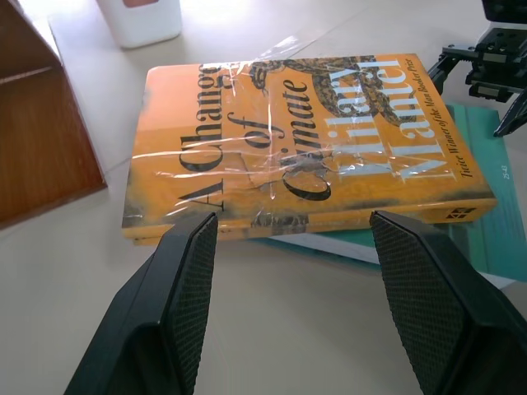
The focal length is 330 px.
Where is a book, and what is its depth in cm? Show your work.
Position in the image: (305, 139)
Endpoints: (132, 157), (459, 134)
Size in the image = sqrt((459 - 132)^2 + (157 - 134)^2) = 328 px
True size ≈ 24.6 cm
Distance from the camera = focal length * true size / size in the image = 330 * 24.6 / 328 = 24.8 cm
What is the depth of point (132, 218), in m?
0.213
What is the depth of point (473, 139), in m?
0.262
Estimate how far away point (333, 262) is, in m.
0.257
